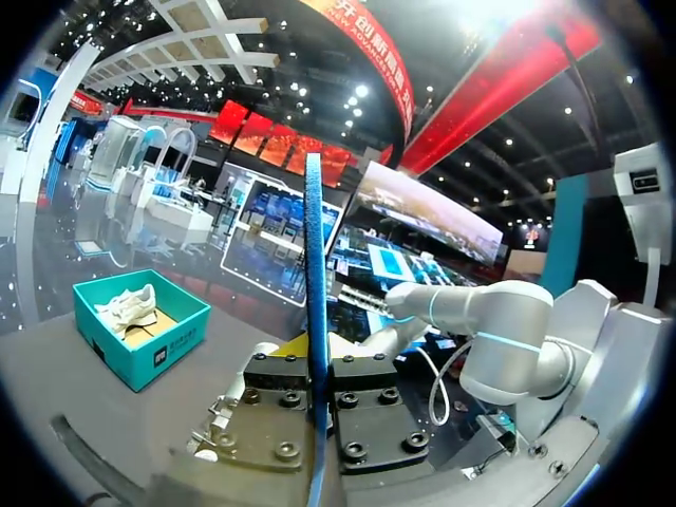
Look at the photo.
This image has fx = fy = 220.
depth gap the spot at (395, 87) vs the insole at pixel (314, 275): 3.36 m
the spot at (268, 151) distance from the insole at pixel (314, 275): 7.04 m
the spot at (410, 131) z distance from camera: 4.94 m
the spot at (268, 151) depth: 6.14 m
deeper object, the spot at (416, 152) vs the spot at (142, 278): the spot at (416, 152)
